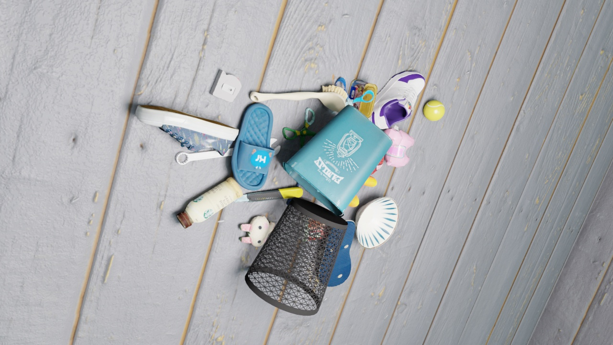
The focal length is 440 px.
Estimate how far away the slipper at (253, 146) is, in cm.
106.5
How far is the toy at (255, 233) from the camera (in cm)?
118.1
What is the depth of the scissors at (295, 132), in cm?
117.2
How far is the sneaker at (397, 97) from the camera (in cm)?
126.6
